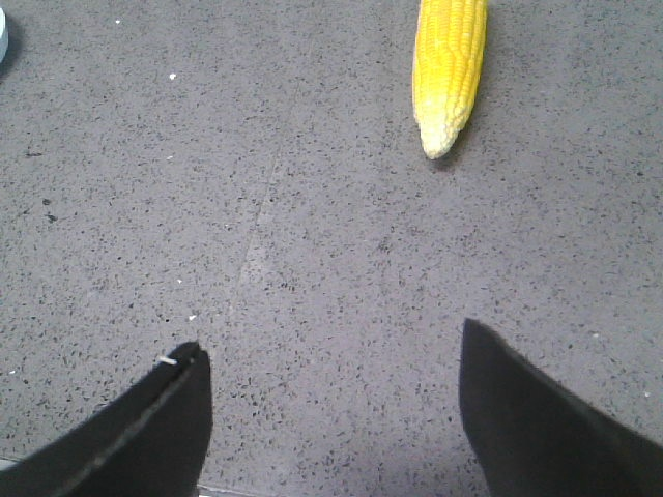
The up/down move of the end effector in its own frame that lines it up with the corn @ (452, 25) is 8 cm up.
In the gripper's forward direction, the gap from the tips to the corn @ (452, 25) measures 29 cm.
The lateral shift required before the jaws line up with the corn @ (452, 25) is 8 cm to the right.
